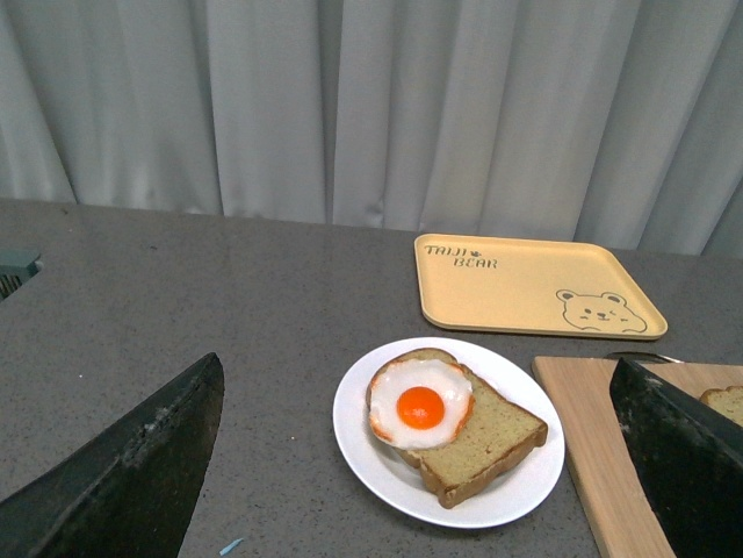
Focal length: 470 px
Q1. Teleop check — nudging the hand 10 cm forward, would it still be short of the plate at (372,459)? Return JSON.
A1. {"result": true}

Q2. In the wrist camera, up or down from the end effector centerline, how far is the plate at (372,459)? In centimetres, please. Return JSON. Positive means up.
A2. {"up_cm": -24.2}

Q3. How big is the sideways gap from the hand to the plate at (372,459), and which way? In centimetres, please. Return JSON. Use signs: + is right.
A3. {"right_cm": -0.9}

